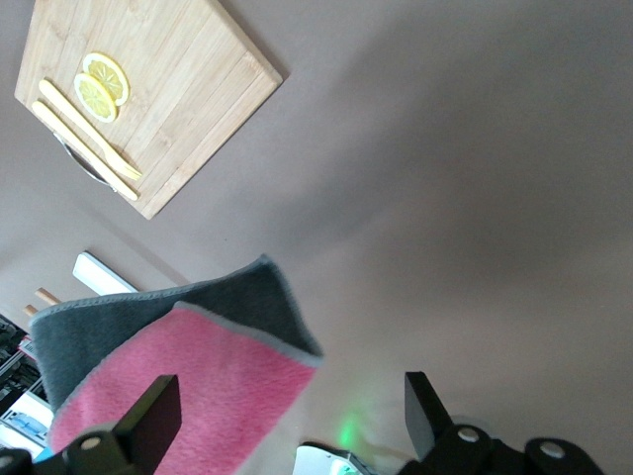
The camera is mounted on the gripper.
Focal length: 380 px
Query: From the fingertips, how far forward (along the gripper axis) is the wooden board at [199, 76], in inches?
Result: 10.0 inches
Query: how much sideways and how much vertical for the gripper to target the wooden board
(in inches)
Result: 4.3 inches left and 7.8 inches up
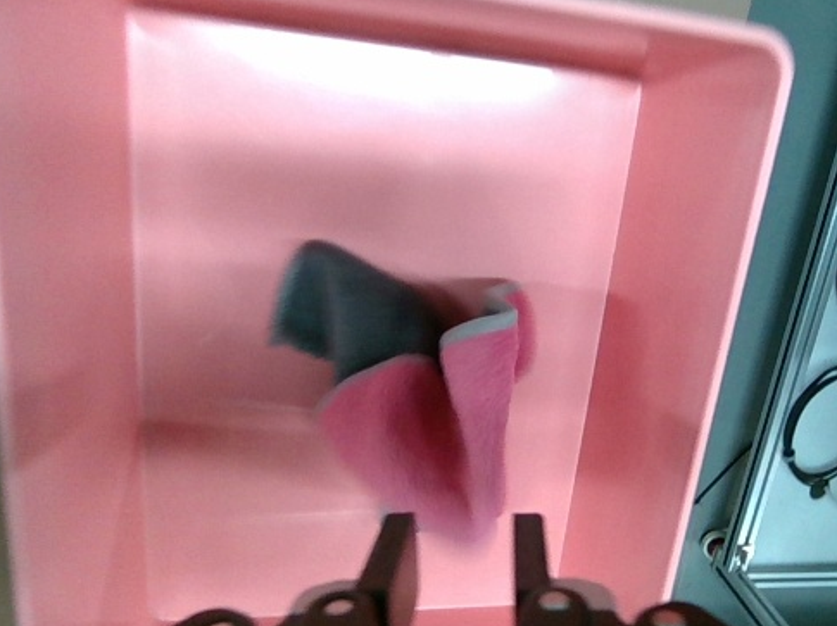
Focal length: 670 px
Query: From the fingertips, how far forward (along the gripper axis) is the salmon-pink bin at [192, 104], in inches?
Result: 5.0 inches
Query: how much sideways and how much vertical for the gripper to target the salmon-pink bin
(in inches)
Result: 4.7 inches left and 5.1 inches up
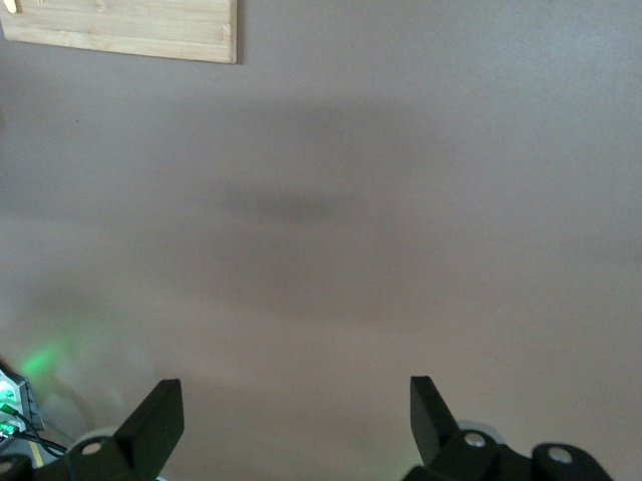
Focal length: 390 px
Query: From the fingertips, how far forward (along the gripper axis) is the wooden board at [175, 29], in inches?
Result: 12.6 inches
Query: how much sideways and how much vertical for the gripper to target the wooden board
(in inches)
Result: 6.3 inches left and 10.7 inches up
